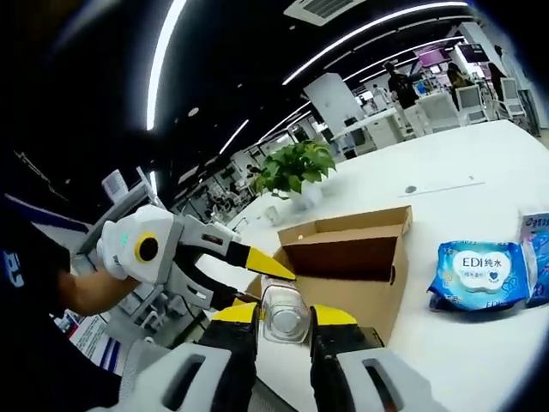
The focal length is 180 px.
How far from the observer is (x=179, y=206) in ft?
18.13

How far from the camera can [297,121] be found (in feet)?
17.45

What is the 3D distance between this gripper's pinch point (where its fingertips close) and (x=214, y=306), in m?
0.09

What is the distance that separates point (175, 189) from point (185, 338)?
516.5 centimetres

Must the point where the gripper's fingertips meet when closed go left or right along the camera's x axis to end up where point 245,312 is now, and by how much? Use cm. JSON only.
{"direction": "left", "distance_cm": 3.2}

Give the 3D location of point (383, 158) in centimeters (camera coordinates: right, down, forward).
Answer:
(51.3, -31.7, 78.3)

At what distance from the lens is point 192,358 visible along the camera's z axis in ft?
0.15

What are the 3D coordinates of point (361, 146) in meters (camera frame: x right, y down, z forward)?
(1.954, -1.848, 3.946)

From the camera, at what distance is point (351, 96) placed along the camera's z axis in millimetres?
4218

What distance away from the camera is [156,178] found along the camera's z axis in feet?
12.62

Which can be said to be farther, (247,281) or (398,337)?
(247,281)

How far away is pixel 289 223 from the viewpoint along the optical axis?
81.1cm

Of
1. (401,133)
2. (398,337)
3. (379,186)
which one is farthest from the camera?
(401,133)

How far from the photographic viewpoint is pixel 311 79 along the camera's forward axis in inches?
170.59

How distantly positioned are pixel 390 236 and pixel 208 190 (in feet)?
20.40

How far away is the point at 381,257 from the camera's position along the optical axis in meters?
0.28

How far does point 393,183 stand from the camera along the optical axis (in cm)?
54.2

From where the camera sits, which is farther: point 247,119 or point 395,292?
point 247,119

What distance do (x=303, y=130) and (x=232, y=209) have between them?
3447 mm

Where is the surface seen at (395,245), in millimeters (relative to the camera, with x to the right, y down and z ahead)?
(180, 39, 247)

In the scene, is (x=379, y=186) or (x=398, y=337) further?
(x=379, y=186)

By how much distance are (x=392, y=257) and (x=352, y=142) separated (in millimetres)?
4553

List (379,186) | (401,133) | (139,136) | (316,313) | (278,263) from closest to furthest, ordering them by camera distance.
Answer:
(316,313)
(278,263)
(379,186)
(139,136)
(401,133)

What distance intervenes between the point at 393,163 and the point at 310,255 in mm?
598

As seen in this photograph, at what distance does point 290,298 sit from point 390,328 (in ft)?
0.63

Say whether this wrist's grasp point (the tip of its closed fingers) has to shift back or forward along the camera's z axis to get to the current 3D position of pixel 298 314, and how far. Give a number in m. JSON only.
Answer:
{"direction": "back", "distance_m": 0.031}

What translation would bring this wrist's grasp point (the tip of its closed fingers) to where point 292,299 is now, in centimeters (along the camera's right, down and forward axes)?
(-0.5, -0.3, -1.4)
